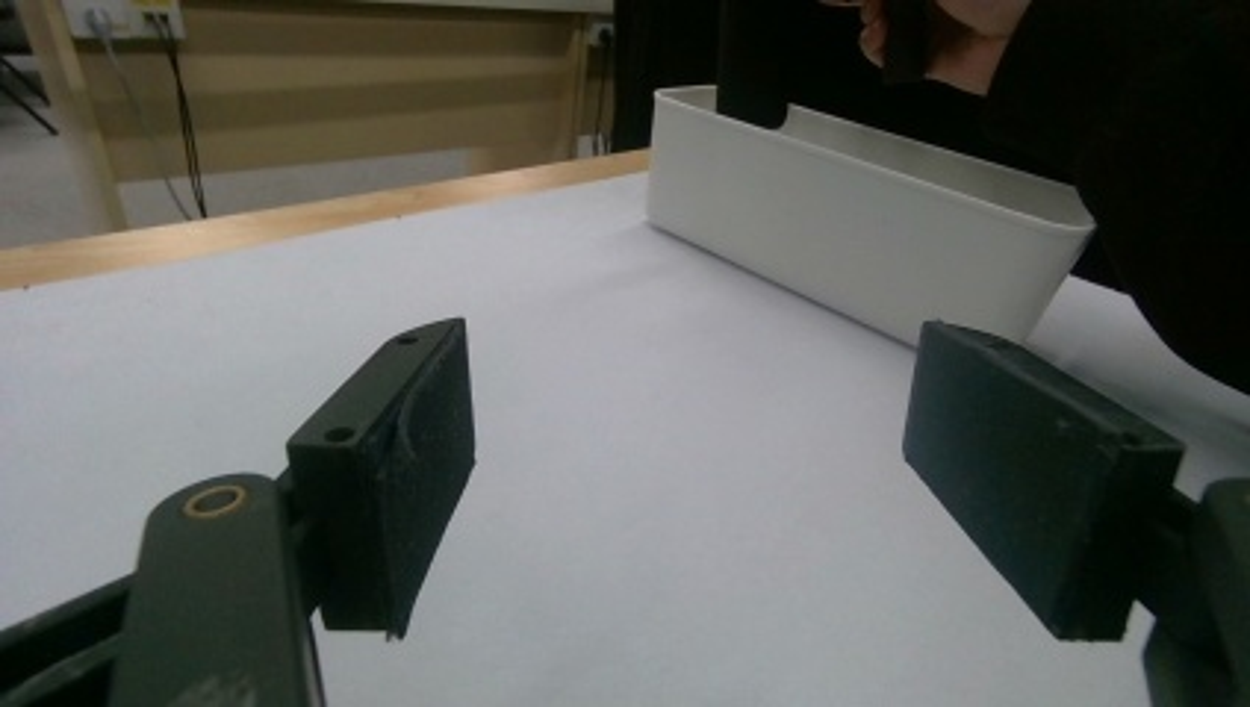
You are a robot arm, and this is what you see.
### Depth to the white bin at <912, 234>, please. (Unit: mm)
About 352 mm

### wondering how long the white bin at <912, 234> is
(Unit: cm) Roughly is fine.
About 26 cm

